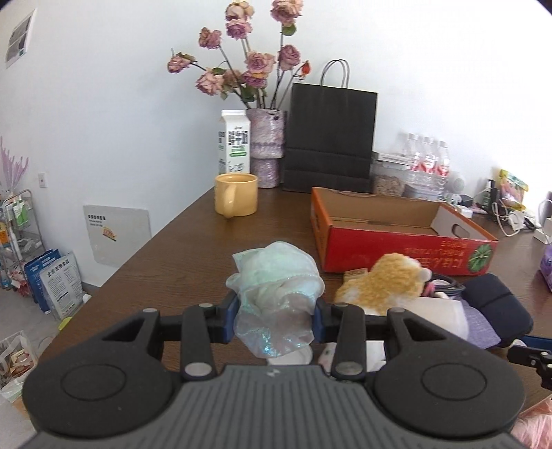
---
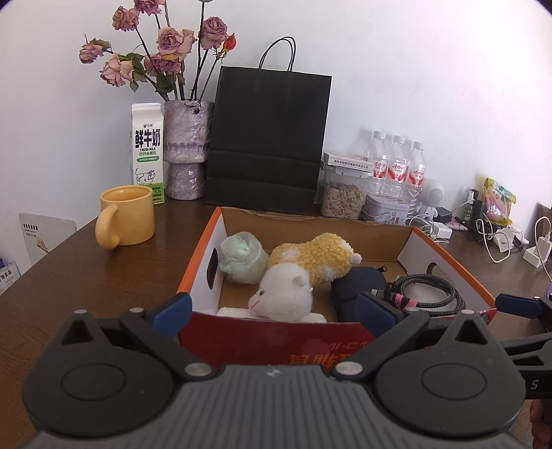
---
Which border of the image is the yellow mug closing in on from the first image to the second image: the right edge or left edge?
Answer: left edge
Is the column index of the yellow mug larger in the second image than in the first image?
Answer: no
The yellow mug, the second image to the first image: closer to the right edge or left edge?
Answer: right edge
